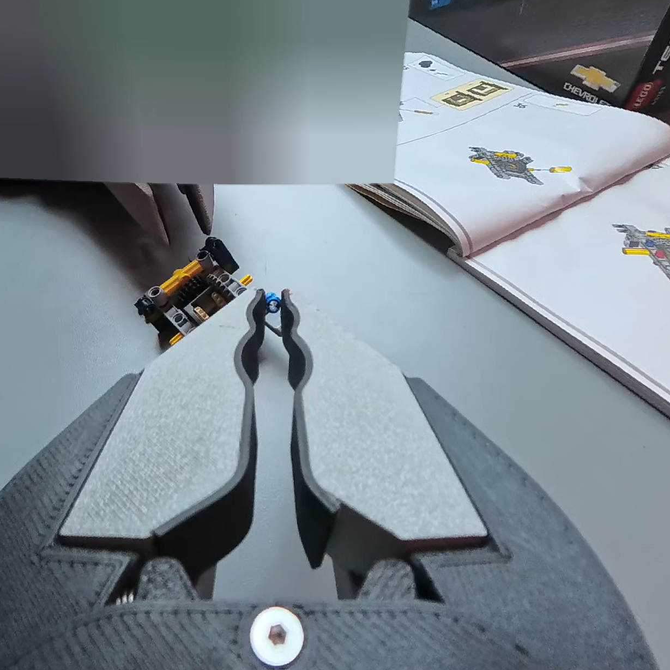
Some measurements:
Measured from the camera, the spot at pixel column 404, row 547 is 7 centimetres away.
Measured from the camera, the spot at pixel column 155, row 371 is 9 centimetres away.
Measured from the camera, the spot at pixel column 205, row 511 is 7 centimetres away.
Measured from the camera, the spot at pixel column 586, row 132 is 33 centimetres away.
